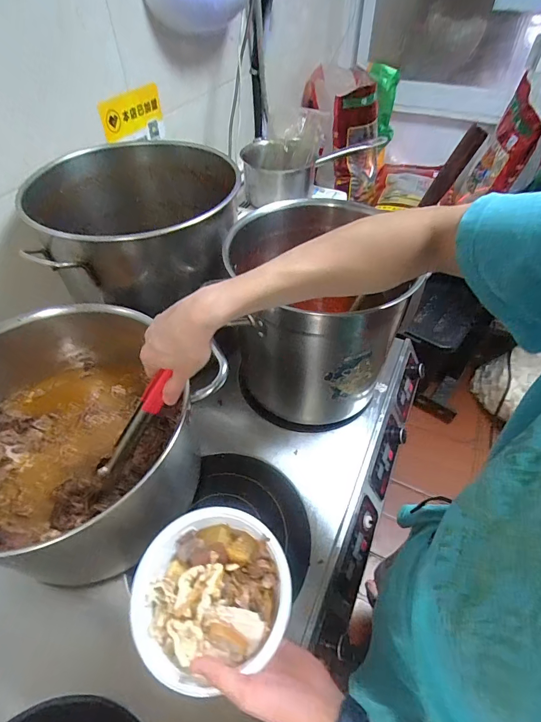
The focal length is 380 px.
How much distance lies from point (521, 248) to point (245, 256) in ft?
1.558

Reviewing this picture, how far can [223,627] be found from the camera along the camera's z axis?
15.85 inches

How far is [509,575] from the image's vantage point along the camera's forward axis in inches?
11.22

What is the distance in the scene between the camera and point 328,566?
60.2 cm

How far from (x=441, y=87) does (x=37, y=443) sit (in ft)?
8.158

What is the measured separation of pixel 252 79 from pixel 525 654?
1.269 metres

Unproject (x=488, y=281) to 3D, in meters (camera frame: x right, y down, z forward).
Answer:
(0.197, -0.072, 0.344)

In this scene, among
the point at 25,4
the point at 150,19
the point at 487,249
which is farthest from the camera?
the point at 150,19

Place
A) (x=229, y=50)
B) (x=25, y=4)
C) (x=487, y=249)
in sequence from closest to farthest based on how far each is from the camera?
(x=487, y=249)
(x=25, y=4)
(x=229, y=50)

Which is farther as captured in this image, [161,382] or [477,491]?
[161,382]

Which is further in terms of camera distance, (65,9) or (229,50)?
(229,50)

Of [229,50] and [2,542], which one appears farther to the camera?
[229,50]

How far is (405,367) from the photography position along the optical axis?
84.9 cm

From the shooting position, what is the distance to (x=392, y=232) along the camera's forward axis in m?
0.384

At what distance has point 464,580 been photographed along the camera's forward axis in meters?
0.331

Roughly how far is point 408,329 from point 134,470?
1.204 m

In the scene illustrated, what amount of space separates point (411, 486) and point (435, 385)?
52.4 cm

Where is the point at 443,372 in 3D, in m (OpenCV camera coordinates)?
(0.841, 0.055, 1.858)

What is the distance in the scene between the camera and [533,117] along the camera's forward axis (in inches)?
59.01

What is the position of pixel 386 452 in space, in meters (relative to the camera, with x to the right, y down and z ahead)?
(0.226, 0.177, 0.740)

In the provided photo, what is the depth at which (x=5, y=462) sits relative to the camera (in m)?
0.572

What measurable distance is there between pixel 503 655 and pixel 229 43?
1142 mm

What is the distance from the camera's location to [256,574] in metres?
0.450
